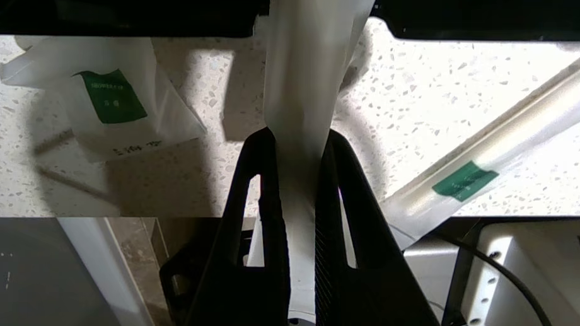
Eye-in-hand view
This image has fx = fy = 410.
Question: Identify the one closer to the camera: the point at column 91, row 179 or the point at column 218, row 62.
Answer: point at column 218, row 62

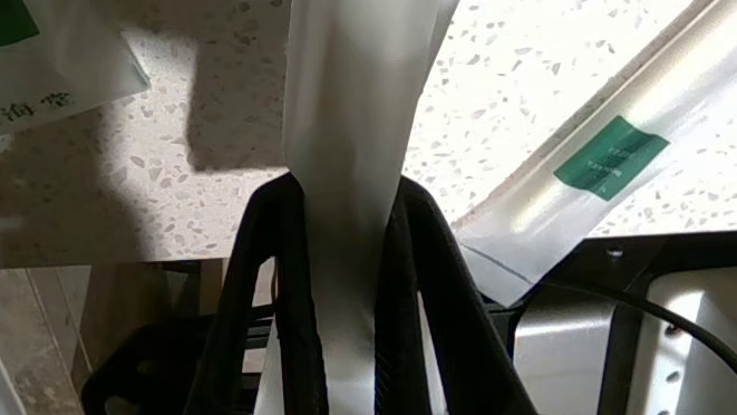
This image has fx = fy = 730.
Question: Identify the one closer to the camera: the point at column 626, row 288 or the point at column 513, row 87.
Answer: point at column 513, row 87

